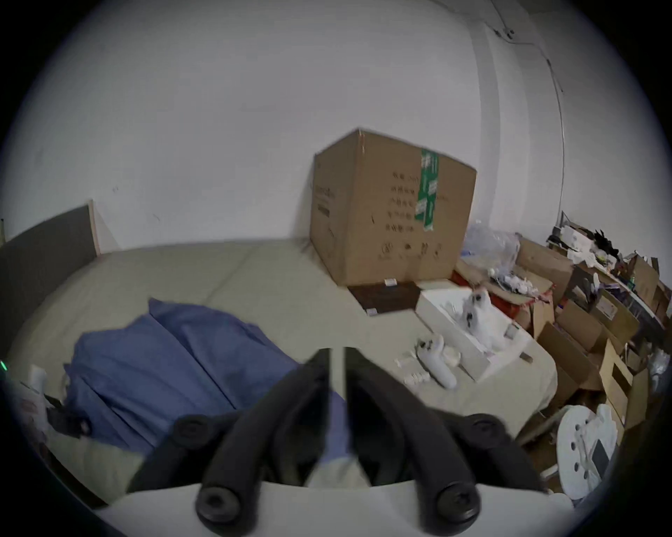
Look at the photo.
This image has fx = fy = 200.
Roughly how far is the surface at (196, 170) from the surface at (442, 124) in the actual scene?
(A) 167 centimetres
(B) 63 centimetres
(C) 102 centimetres
(D) 38 centimetres
=> (A)
What's the depth to the surface at (338, 377)?
(A) 77 centimetres
(B) 120 centimetres
(C) 31 centimetres
(D) 49 centimetres
=> (C)
Would the surface at (442, 124) be farther from the viewpoint than the surface at (196, 170)?
(A) No
(B) Yes
=> (B)
